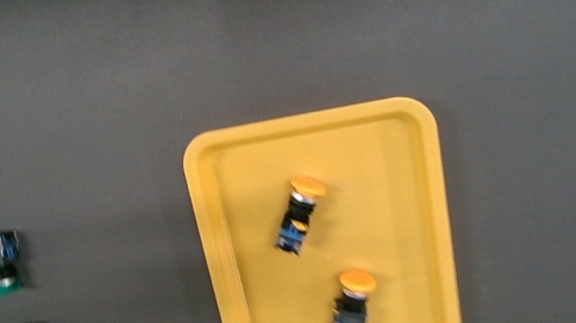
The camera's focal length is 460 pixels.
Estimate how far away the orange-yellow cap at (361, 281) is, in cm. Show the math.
Actual size ≈ 3.9 cm
Edge pixels: (339, 281), (375, 281)
Size in pixels = 375 - 339 = 36 px
Depth = focal length * actual size / size in pixels = 460 * 3.9 / 36 = 49.8 cm
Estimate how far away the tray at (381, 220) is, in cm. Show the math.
Actual size ≈ 26.5 cm
Edge pixels: (208, 269), (450, 238)
Size in pixels = sqrt((450 - 208)^2 + (269 - 238)^2) = 244 px
Depth = focal length * actual size / size in pixels = 460 * 26.5 / 244 = 50.0 cm
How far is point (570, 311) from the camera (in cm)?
50.5
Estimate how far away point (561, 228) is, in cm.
48.4
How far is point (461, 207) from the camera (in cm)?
49.5
